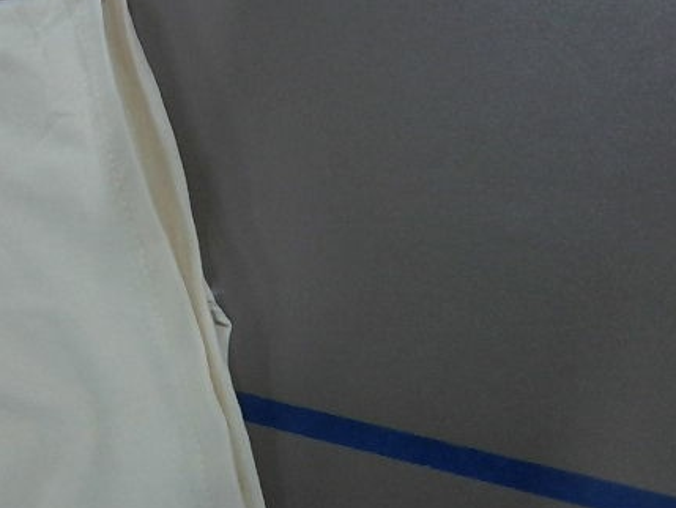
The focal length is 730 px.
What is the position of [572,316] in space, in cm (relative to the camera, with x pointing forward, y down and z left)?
(24.7, 2.0, -7.7)

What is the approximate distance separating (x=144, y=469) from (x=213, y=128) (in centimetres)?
12.6

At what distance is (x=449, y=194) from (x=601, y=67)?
0.064m

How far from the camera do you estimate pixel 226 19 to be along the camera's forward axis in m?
0.266

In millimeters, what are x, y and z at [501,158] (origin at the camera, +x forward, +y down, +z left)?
(251, -32, -55)

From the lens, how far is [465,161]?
0.830 feet

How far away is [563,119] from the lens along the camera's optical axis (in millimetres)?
249

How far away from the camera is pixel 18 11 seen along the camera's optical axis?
267 millimetres

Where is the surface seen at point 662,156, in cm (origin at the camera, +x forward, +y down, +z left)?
(24.4, -3.1, -10.5)

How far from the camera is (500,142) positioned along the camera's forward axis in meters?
0.252

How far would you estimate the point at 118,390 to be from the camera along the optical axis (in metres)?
0.257

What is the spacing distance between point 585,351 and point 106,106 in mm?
186

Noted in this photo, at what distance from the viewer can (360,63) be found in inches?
10.19

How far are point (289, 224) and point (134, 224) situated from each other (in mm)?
56

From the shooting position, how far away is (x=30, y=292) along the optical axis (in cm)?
26.3

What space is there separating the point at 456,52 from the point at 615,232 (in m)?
0.080

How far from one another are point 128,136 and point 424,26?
112 mm

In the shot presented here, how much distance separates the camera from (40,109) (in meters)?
0.266
